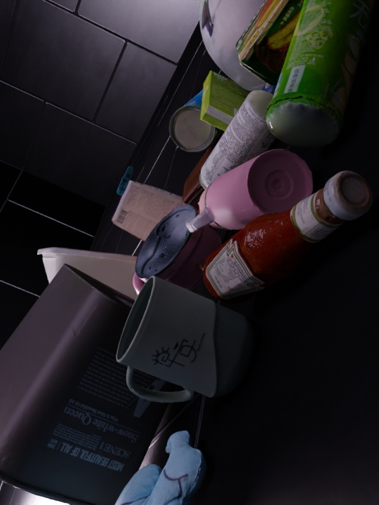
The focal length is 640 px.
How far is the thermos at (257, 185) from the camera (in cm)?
68.0
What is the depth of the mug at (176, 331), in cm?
59.0
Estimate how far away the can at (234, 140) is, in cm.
81.9
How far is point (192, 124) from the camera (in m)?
0.989
